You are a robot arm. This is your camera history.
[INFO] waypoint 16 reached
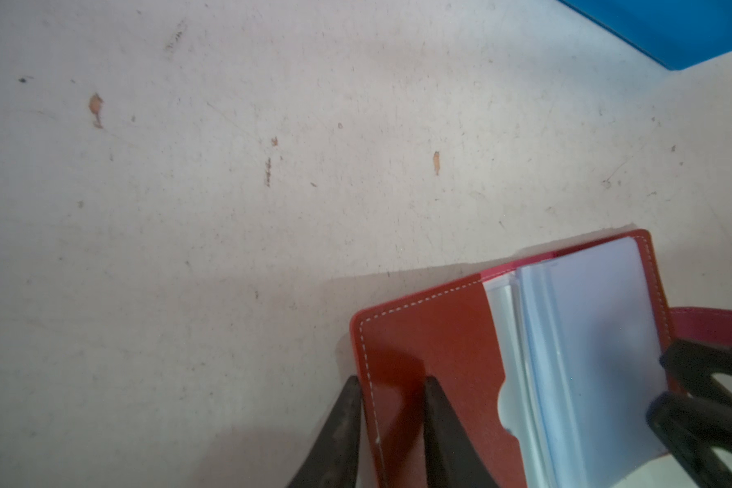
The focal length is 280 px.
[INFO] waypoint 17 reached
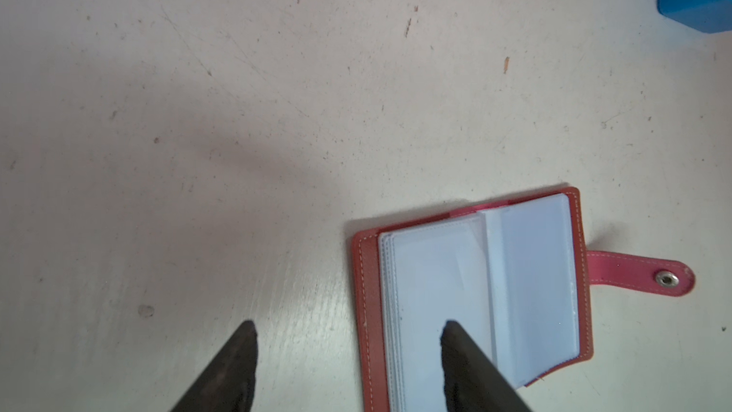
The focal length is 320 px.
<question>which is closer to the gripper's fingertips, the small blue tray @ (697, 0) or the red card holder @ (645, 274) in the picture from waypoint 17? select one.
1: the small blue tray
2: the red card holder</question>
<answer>2: the red card holder</answer>
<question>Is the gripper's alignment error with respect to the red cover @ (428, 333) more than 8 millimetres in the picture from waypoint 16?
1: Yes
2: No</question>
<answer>1: Yes</answer>
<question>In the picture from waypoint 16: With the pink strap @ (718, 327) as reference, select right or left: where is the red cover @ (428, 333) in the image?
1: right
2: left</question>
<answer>2: left</answer>
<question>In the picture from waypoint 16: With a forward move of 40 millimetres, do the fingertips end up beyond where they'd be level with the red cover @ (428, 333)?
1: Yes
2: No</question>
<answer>1: Yes</answer>
